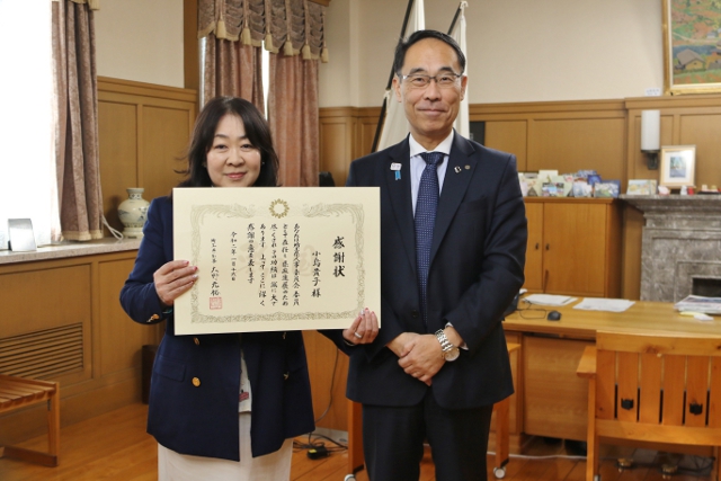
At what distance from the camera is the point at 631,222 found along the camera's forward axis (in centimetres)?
633

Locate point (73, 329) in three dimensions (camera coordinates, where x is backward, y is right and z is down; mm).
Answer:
(-4297, -1675, 520)

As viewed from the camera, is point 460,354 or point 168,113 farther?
point 168,113

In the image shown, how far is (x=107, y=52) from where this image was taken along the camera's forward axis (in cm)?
491

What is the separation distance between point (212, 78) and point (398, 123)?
2.42m

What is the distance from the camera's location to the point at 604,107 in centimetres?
649

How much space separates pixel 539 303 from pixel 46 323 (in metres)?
2.73

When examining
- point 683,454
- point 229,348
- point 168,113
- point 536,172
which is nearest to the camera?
point 229,348

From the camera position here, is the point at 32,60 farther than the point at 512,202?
Yes

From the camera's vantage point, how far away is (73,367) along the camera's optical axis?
4.31 meters

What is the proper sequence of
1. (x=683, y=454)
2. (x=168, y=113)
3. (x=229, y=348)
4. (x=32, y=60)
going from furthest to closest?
(x=168, y=113)
(x=32, y=60)
(x=683, y=454)
(x=229, y=348)

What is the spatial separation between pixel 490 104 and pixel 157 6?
3152 millimetres

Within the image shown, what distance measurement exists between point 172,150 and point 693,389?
404 centimetres

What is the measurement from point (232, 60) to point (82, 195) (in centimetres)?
194

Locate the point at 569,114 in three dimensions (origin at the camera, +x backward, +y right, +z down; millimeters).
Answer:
(-6621, 1882, -1136)

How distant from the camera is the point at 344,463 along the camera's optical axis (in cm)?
356

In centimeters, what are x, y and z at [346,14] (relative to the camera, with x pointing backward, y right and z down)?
(-734, -14, -226)

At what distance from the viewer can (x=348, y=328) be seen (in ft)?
5.50

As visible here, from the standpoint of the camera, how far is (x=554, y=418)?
3.61 metres

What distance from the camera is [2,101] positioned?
4.30 metres

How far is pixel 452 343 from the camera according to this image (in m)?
1.68

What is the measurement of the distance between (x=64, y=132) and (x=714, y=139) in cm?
501

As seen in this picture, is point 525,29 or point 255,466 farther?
point 525,29
